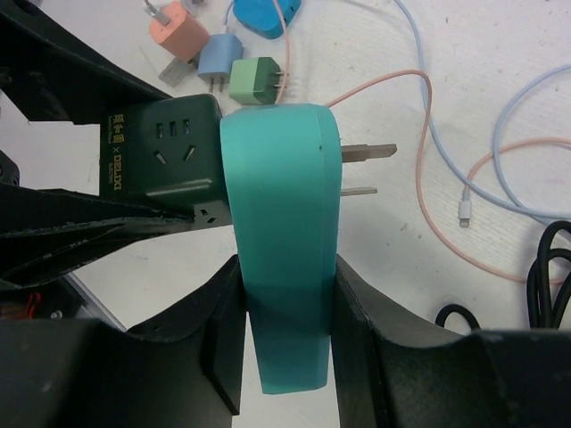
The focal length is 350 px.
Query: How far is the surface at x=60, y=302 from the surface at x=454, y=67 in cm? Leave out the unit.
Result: 52.2
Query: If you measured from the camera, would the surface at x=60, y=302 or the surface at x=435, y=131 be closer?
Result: surface at x=435, y=131
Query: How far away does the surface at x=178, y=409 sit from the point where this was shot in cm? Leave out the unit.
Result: 6.0
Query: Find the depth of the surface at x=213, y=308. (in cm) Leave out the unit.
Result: 8.7
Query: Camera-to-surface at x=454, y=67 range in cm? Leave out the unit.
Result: 29.8
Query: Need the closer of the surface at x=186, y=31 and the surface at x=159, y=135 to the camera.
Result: surface at x=159, y=135
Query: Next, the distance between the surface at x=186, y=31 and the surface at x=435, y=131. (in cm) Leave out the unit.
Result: 25.6
